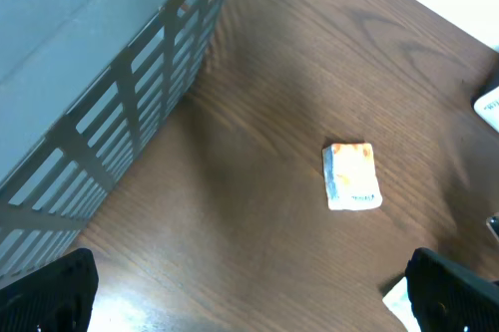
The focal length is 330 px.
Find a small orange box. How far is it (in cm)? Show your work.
Pixel: (352, 175)
Edges: (347, 144), (356, 209)
Size in the image = √((356 − 347)² + (209 − 144)²) = 66 px
True size ≈ 7.4 cm
Depth = focal length × true size / size in the image = 330 × 7.4 / 66 = 37.0 cm
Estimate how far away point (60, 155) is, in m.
0.141
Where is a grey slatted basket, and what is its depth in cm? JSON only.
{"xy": [77, 123], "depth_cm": 13.3}
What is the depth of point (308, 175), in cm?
38.4
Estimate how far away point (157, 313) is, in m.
0.310
